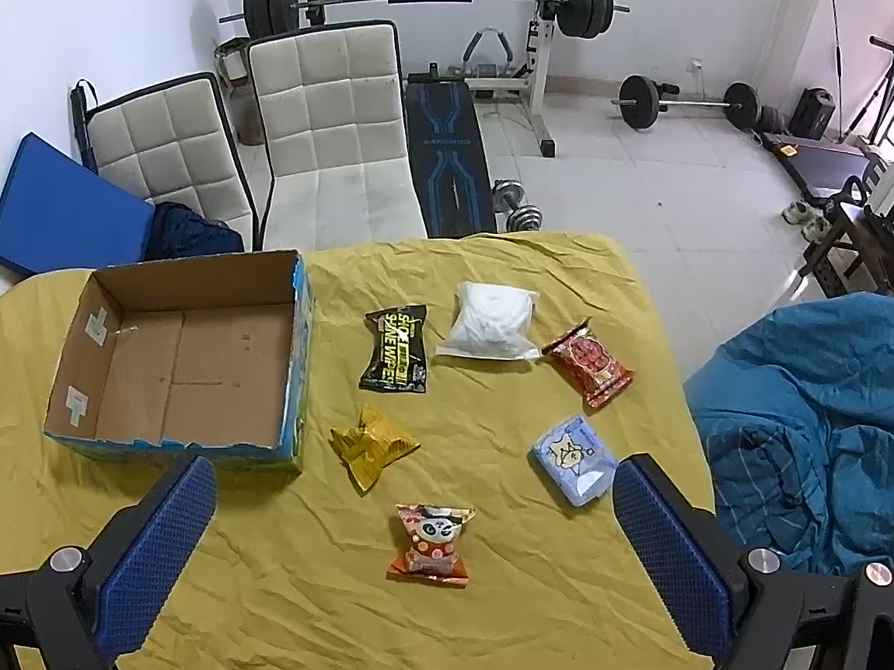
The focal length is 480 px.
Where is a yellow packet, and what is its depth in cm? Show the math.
Location: (372, 447)
Endpoints: (344, 465), (393, 422)
Span in the image = √((393 − 344)² + (465 − 422)²) = 65 px
Actual span ≈ 7.4 cm
Depth = focal length × actual span / span in the image = 480 × 7.4 / 65 = 54.6 cm
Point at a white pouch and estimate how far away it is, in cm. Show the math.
Location: (493, 321)
Endpoints: (488, 360), (496, 285)
Span in the image = √((496 − 488)² + (360 − 285)²) = 75 px
Actual span ≈ 9.7 cm
Depth = focal length × actual span / span in the image = 480 × 9.7 / 75 = 62.1 cm
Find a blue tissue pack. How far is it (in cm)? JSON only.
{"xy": [574, 458], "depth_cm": 49.1}
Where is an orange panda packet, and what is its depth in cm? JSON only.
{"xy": [433, 544], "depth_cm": 44.1}
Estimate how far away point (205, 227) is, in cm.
109.6
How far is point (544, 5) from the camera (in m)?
1.60
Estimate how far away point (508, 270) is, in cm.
66.8
